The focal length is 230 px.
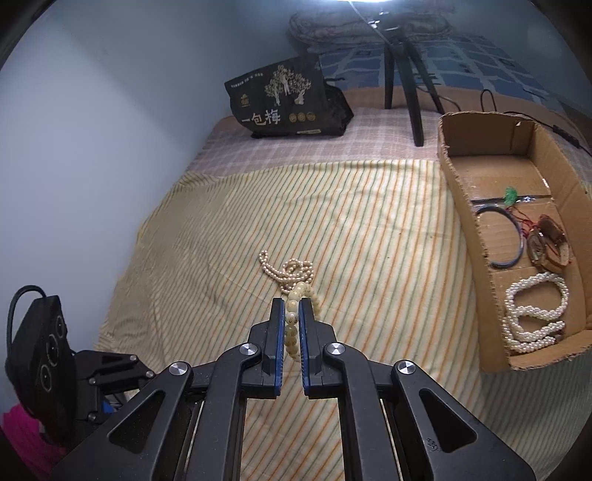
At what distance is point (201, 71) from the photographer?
1.626 feet

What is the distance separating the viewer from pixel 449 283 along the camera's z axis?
168mm

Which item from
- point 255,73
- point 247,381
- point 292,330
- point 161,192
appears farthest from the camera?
point 161,192

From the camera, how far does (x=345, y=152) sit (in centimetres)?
31.4

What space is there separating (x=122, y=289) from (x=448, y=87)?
2.747ft

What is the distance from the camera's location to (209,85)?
21.13 inches

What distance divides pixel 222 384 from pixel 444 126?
30.0 centimetres

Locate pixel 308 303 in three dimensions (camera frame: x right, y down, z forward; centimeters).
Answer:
(0.9, 2.9, 11.3)

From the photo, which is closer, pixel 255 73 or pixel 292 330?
pixel 292 330

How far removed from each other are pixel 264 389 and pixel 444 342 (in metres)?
0.163

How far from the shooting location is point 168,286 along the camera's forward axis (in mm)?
335

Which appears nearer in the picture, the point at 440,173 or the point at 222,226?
the point at 440,173

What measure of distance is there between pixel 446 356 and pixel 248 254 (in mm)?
253

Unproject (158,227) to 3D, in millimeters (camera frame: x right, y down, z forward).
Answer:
(-294, -41, 442)

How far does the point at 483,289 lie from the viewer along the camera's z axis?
4.81 inches

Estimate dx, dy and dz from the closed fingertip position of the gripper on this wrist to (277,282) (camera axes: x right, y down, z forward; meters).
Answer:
(-0.016, 0.005, 0.124)

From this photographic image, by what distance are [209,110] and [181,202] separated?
334mm

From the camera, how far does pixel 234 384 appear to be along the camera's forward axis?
0.199ft

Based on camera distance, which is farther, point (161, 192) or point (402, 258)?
point (161, 192)

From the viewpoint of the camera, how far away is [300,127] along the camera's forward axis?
36.0cm

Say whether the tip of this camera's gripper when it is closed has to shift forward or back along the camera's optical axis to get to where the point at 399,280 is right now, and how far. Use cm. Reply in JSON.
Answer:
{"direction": "forward", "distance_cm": 6.4}

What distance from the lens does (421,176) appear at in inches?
9.13

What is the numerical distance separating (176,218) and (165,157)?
20.5cm

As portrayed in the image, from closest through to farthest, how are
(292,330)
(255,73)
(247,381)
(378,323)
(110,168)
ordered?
(247,381)
(292,330)
(378,323)
(255,73)
(110,168)

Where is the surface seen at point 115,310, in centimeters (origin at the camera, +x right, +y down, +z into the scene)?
(-39.8, 14.5, 38.7)

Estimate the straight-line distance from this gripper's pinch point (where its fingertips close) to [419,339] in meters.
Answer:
0.119

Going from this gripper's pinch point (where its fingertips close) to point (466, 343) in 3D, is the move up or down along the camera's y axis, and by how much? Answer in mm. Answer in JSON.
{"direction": "down", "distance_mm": 46}
